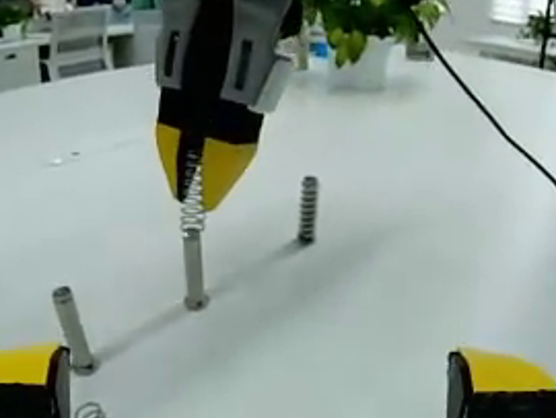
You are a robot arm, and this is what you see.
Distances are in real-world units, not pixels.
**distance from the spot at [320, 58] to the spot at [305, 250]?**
115.3 centimeters

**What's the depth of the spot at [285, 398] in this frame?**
22.7 centimeters

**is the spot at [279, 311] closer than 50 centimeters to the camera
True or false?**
true

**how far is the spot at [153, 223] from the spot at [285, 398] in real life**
22.7 centimeters

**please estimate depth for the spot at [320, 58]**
138.3 centimeters

